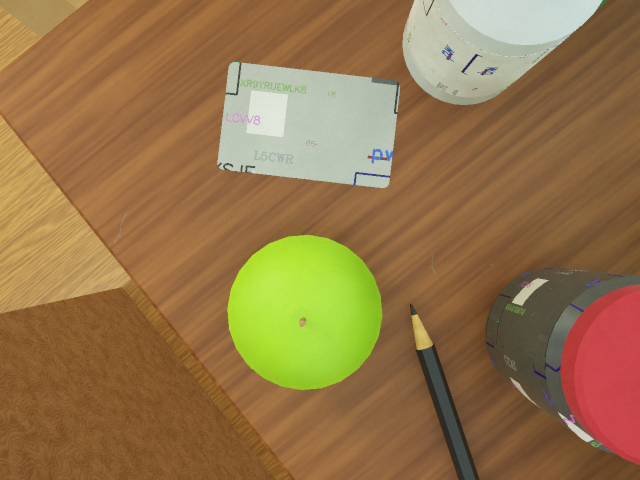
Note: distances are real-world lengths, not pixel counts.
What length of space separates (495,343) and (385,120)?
0.392 ft

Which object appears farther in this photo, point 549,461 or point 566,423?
point 549,461

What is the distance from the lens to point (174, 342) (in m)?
1.164

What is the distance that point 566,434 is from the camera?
0.293 metres

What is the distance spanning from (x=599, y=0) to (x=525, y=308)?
0.391 ft

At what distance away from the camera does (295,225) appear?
0.294 m

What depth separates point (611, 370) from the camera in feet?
0.626

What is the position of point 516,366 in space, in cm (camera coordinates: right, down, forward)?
(8.1, 5.2, 24.4)

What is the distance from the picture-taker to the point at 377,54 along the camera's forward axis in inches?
11.60

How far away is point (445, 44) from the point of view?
23.3cm

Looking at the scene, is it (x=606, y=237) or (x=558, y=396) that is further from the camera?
(x=606, y=237)

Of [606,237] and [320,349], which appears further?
[606,237]

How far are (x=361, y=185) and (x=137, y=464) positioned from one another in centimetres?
61.1

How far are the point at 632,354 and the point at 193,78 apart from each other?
0.227 meters

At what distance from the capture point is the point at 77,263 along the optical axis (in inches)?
45.87

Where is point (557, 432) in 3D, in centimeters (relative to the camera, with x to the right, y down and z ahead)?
(11.8, 9.6, 29.3)

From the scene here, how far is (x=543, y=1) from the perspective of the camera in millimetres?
192
